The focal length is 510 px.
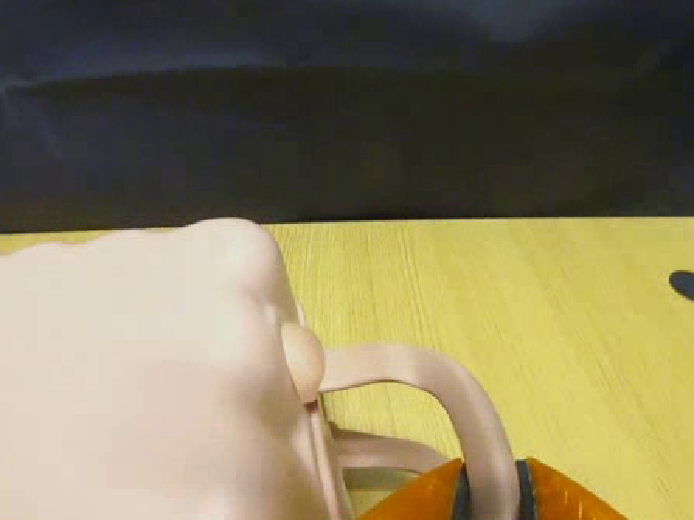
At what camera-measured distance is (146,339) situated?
13.5 cm

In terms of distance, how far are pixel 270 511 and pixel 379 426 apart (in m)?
0.21

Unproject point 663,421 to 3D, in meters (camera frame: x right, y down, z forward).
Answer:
(0.236, 0.147, 0.308)

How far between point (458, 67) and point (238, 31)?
19.3 centimetres

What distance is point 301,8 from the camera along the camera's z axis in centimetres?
36.0

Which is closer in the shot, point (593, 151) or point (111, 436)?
point (111, 436)

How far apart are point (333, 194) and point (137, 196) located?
0.20 m

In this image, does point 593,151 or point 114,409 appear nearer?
point 114,409

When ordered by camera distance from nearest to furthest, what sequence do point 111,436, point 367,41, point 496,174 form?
1. point 111,436
2. point 367,41
3. point 496,174

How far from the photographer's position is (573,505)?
0.319 ft

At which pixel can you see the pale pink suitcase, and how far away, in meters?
(106, 440), 0.112 meters

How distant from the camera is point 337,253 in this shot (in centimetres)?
49.9

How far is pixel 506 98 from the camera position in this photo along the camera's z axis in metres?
0.41

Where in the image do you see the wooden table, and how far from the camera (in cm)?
[634, 377], 35.1 cm

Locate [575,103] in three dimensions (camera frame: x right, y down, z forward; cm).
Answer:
(20.5, -17.1, 40.8)

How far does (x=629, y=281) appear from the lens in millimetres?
456

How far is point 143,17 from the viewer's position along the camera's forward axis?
359 mm

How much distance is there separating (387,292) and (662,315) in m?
0.27

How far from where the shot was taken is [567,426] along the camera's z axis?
1.051 feet
